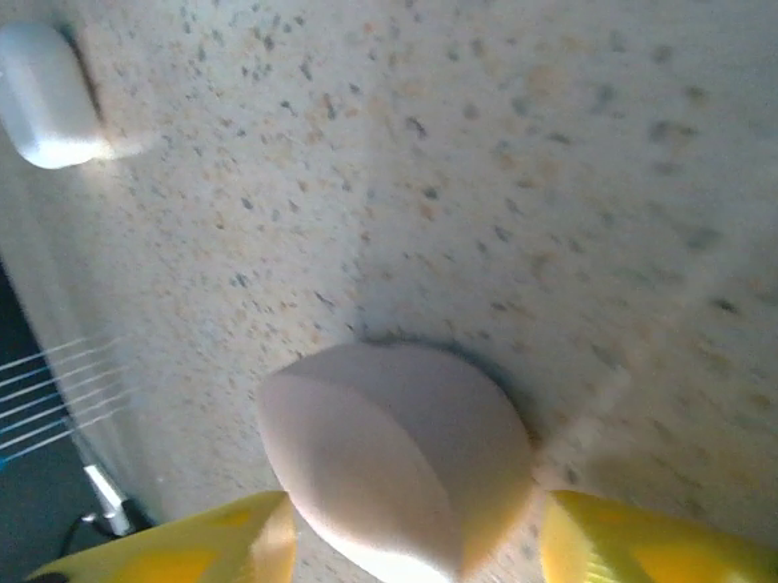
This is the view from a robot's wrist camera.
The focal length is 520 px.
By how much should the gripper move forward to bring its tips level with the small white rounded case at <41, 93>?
11.4 cm

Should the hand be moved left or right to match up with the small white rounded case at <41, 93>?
left

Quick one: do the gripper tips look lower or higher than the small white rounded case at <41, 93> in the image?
lower

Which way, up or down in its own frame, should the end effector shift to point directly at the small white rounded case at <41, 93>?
up

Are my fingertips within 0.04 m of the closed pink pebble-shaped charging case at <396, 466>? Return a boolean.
true

